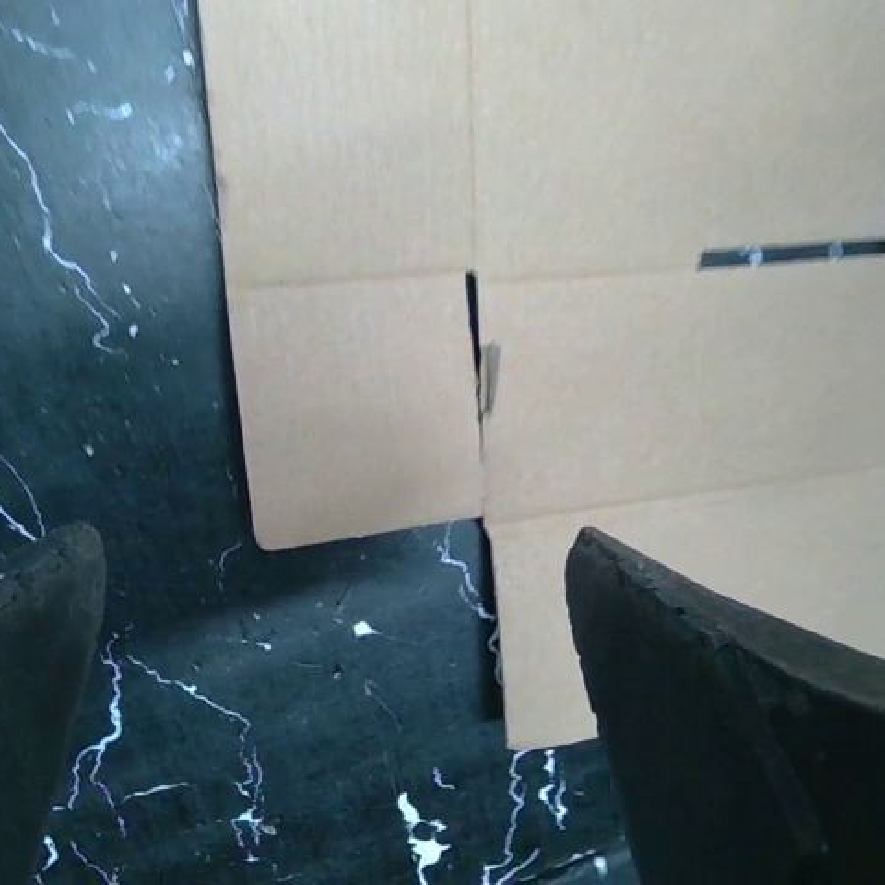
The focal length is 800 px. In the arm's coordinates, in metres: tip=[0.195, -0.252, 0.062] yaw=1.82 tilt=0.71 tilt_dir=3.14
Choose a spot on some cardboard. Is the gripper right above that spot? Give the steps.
Cardboard: pixel (769, 415)
Where the gripper would land: (295, 489)
Error right in the picture ~ 0.131 m
Error up in the picture ~ 0.014 m
Picture right, in the arm's axes = (cos(yaw), sin(yaw)) = (cos(1.82), sin(1.82)) = (-0.247, 0.969)
Picture up, in the arm's axes = (-sin(yaw), cos(yaw)) = (-0.969, -0.247)
Move = error right * picture right + error up * picture up = 0.131 * (-0.247, 0.969) + 0.014 * (-0.969, -0.247) = (-0.046, 0.123) m
Goal = tip + move = (0.195, -0.252) + (-0.046, 0.123) = (0.149, -0.129) m
Distance to move = sqrt((-0.046)**2 + 0.123**2) = 0.131 m
Lined up (within 0.02 m)? 0.131 >= 0.02, so no
